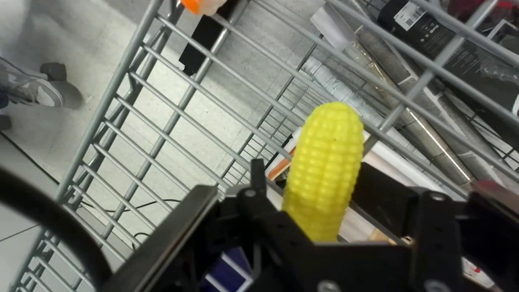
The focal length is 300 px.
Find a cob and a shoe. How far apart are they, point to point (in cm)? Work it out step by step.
Cob: at (326, 174), depth ≈ 13.9 cm
Shoe: at (50, 95), depth ≈ 95.6 cm
Gap in the image plane ≈ 72.4 cm
Depth gap = 95.6 - 13.9 = 81.7 cm
Distance = √(gap in the image plane² + depth gap²) = √(72.4² + 81.7²) = 109.2 cm
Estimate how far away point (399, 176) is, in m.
0.565
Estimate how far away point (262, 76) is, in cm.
86.4
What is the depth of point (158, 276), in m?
0.082
